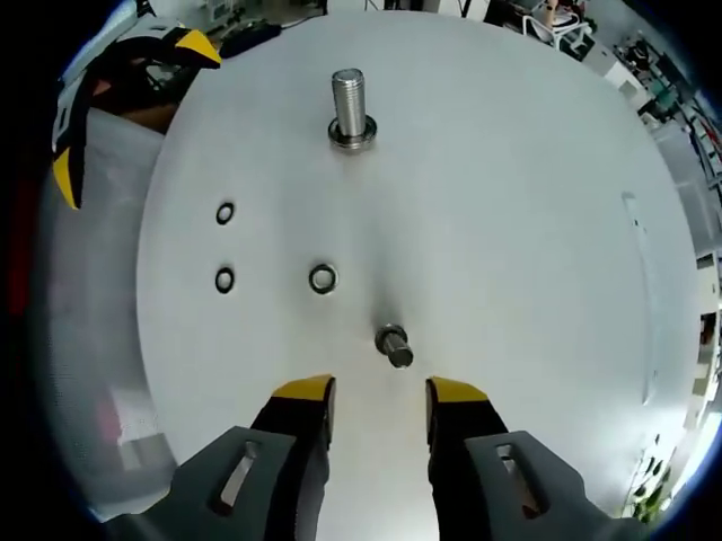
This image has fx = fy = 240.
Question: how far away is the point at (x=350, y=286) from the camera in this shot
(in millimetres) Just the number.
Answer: 147

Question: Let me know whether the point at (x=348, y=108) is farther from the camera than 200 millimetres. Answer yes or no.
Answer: No.

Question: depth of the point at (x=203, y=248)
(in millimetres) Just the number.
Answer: 153

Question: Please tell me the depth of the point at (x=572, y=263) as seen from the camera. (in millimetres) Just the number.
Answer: 148

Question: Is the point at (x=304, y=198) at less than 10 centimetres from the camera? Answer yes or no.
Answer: No.

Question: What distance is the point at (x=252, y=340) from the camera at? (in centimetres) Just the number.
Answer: 14.2

